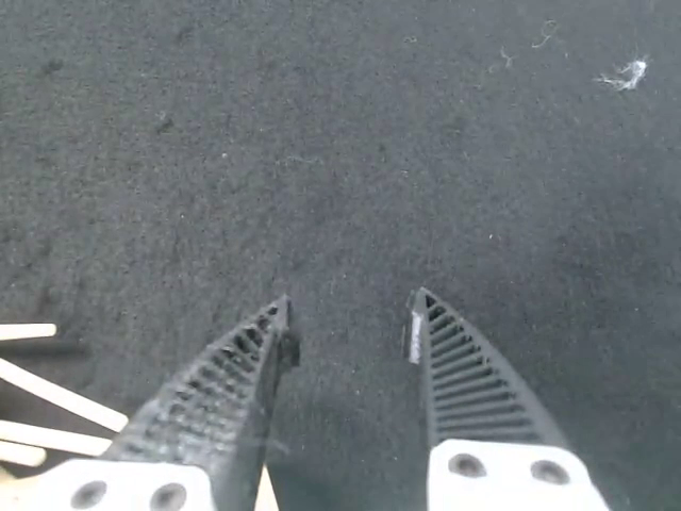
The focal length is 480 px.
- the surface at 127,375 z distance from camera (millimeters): 184
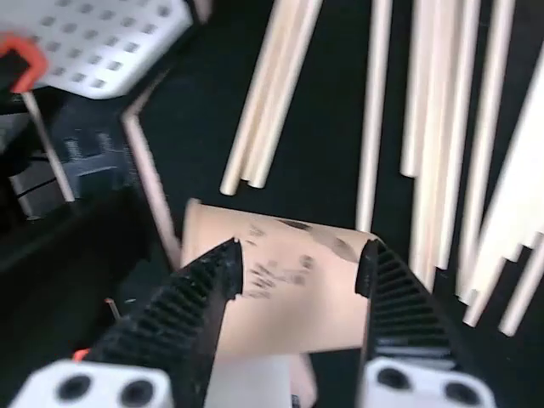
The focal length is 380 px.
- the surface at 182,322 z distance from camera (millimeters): 95
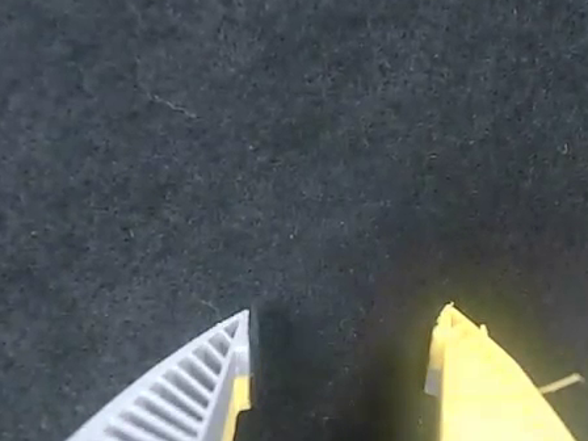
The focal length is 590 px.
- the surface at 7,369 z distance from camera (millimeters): 131
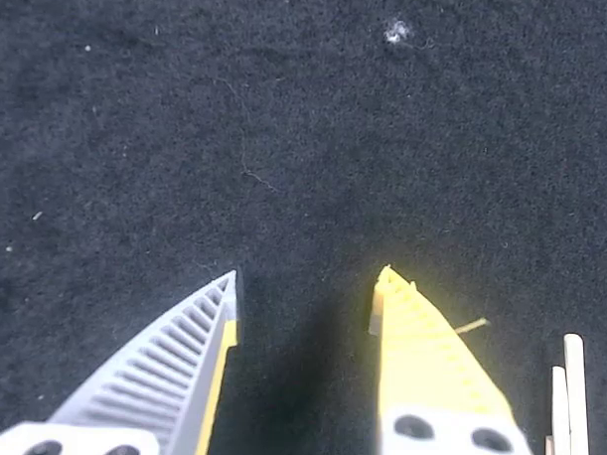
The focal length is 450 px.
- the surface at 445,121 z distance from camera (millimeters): 165
